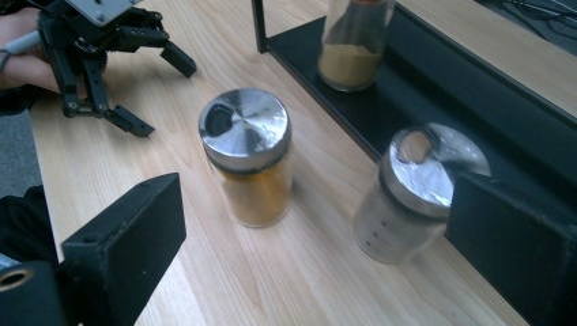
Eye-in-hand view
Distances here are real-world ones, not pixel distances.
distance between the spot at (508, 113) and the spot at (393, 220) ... 23.0 cm
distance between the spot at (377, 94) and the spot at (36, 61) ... 33.3 cm
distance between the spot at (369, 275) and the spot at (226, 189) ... 12.9 cm
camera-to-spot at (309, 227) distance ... 25.1 cm
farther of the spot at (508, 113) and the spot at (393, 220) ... the spot at (508, 113)
